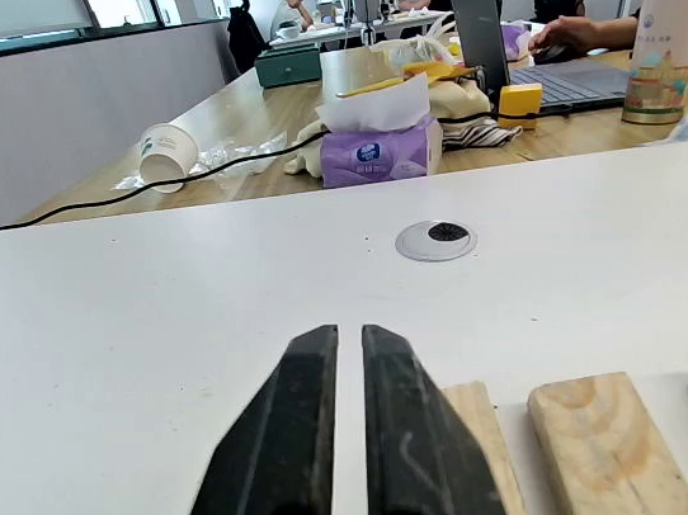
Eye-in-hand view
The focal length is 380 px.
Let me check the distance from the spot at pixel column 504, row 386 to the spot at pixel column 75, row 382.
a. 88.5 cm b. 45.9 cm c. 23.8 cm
c.
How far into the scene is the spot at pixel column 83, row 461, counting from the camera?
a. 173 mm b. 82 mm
a.
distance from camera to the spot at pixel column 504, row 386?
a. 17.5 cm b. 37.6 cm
a.
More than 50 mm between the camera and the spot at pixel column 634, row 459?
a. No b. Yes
b.
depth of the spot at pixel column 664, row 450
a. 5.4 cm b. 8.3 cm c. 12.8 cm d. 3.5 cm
c.
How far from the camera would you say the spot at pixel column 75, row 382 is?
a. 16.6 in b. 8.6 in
b.
